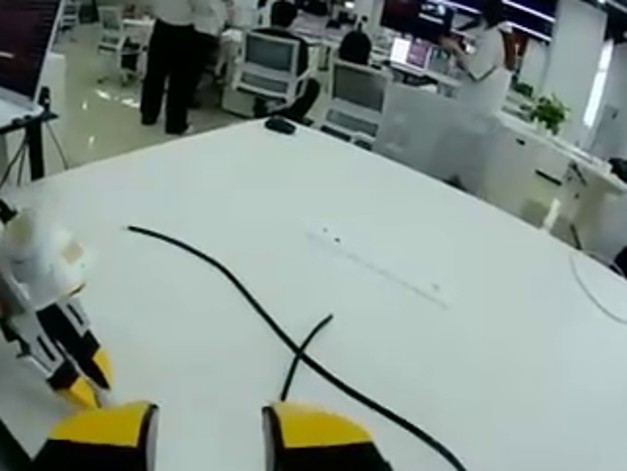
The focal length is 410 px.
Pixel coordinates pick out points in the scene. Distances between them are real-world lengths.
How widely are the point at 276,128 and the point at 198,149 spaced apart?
1.087ft

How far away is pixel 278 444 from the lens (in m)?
0.088

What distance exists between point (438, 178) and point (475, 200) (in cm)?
32.7

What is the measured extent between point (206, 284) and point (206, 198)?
25.2cm

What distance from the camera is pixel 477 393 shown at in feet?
1.618

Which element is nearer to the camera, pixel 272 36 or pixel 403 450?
pixel 403 450

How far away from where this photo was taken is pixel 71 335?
0.319m

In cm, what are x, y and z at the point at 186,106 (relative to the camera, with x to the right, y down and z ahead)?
(-100.7, -106.1, 313.5)

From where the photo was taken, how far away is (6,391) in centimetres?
30.5

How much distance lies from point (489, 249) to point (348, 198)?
34.4 centimetres

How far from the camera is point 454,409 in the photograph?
0.462 meters

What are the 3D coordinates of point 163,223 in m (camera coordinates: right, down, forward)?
(-0.245, -0.019, 0.643)

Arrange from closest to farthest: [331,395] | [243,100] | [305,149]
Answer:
[331,395] < [305,149] < [243,100]

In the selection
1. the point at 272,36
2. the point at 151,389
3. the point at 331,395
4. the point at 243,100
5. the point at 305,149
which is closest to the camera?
the point at 151,389

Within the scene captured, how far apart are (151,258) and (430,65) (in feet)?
10.317

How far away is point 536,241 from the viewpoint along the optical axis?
1.007 metres

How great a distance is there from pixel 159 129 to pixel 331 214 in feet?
9.213

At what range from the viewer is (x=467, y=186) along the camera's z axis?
140.7cm

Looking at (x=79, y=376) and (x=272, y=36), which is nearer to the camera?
(x=79, y=376)

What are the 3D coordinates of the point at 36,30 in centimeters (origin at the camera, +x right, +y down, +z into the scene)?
(-46.4, -36.7, 53.4)

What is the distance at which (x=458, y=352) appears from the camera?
0.554 metres

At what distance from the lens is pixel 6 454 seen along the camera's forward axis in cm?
25.7
